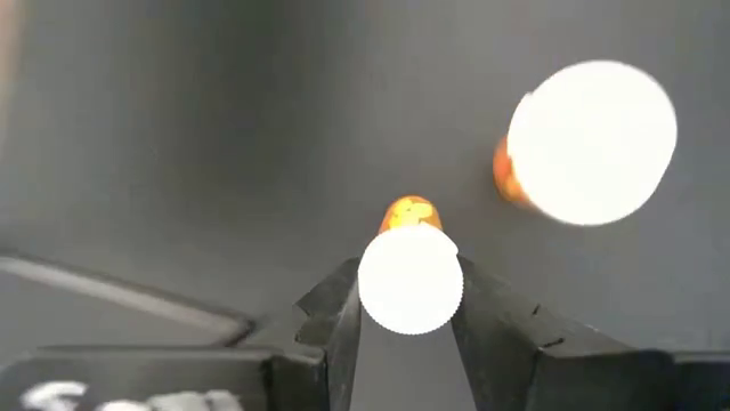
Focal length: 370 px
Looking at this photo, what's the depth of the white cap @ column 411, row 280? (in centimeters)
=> 9.0 centimeters
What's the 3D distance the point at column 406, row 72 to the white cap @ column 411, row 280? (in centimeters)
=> 12.6 centimeters
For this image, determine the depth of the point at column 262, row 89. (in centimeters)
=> 19.8 centimeters
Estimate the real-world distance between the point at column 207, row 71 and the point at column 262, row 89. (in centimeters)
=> 3.6 centimeters
